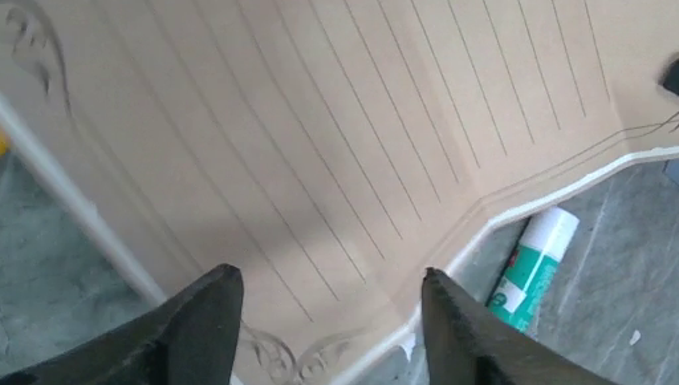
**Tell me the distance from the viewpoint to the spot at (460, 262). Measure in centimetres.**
24.6

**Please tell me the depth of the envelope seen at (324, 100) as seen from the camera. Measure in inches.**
7.6

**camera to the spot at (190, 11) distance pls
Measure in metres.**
0.163

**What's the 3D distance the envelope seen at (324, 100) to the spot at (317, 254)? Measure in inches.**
2.2

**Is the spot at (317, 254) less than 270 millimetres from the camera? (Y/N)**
Y.

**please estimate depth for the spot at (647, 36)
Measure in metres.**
0.220

